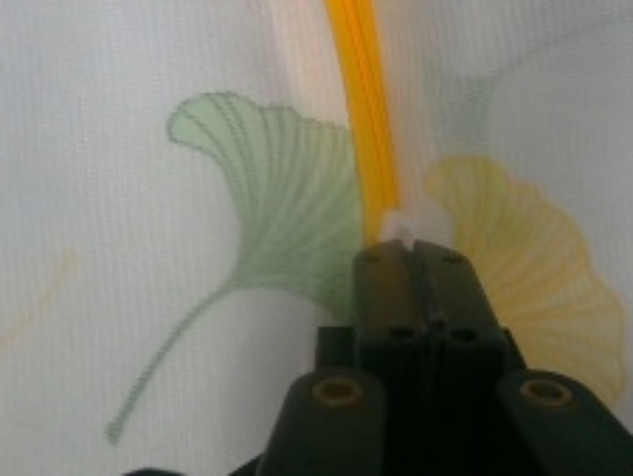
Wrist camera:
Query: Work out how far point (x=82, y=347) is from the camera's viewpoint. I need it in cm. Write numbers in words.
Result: Twelve centimetres.
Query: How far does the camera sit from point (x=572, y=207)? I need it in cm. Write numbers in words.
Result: Twelve centimetres.
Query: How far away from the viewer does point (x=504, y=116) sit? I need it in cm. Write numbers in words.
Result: Twelve centimetres.
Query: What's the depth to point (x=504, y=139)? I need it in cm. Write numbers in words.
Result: Twelve centimetres.
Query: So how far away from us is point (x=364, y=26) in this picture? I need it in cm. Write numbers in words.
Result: Twelve centimetres.
